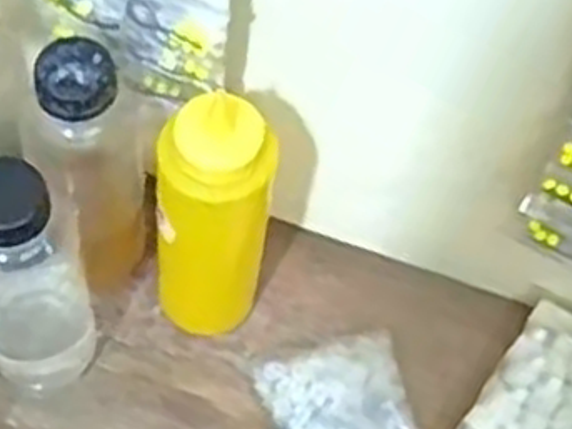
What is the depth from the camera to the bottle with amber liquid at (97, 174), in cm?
61.6
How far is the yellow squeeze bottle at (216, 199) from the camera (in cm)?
60.0
